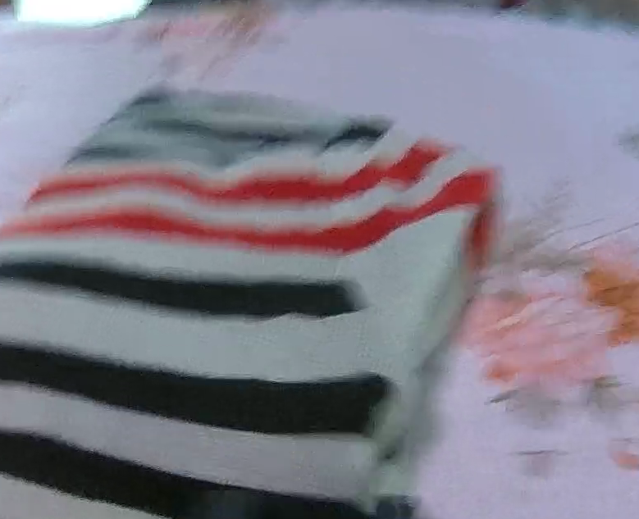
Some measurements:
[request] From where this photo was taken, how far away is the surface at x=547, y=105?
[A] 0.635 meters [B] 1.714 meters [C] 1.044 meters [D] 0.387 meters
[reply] D
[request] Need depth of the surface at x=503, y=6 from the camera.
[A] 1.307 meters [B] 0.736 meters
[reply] A
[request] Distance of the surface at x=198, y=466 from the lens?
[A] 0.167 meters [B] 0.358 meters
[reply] A
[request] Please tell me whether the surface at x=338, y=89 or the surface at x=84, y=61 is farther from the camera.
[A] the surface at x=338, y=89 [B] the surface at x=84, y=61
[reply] B
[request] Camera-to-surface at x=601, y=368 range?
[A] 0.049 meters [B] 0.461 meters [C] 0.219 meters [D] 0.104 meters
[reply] C
